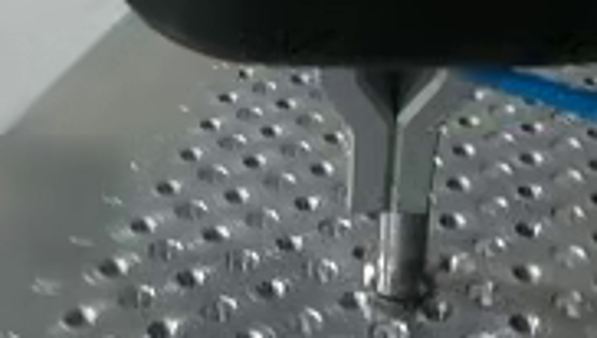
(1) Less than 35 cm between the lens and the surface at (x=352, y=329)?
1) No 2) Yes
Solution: 2
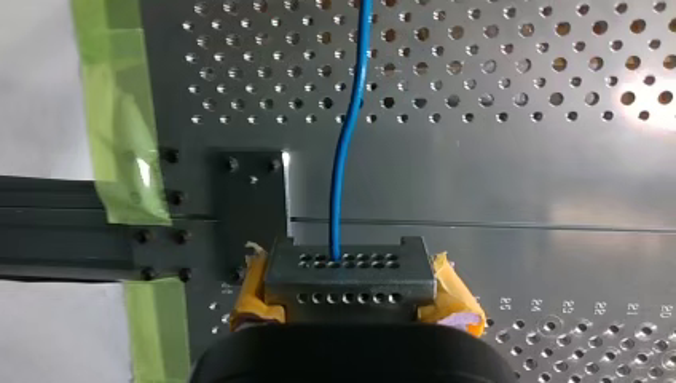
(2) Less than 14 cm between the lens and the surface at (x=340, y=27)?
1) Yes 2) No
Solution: 2
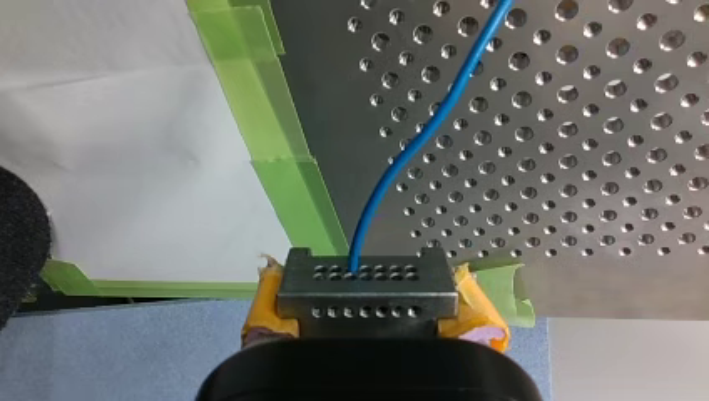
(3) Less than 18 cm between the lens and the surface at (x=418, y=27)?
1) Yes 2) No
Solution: 2
